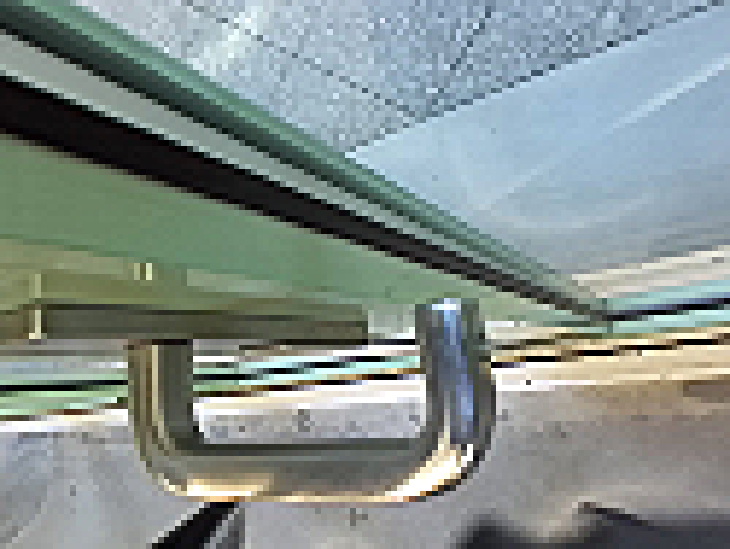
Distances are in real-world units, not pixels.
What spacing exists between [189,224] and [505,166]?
1.125 meters

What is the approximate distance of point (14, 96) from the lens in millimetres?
92

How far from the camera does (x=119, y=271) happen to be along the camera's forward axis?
15.5cm

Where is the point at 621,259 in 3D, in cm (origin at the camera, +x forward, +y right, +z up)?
(105.9, 50.0, 2.9)

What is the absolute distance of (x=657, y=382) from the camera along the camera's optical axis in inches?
41.61

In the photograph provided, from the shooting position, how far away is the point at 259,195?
0.150m

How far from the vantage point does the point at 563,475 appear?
3.687 feet

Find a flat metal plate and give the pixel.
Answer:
[201, 324]

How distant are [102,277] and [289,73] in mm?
1187

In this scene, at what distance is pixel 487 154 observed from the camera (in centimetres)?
120.6

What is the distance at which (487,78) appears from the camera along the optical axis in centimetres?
121.5

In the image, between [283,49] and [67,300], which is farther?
[283,49]

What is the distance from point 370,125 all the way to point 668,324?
82.5 centimetres

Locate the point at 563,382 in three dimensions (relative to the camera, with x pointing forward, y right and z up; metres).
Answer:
(1.145, 0.420, -0.230)

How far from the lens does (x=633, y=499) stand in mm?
1053

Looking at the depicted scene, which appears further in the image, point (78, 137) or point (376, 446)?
point (376, 446)

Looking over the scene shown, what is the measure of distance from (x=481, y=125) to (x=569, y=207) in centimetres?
27.4

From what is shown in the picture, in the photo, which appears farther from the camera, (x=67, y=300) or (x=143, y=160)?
(x=67, y=300)
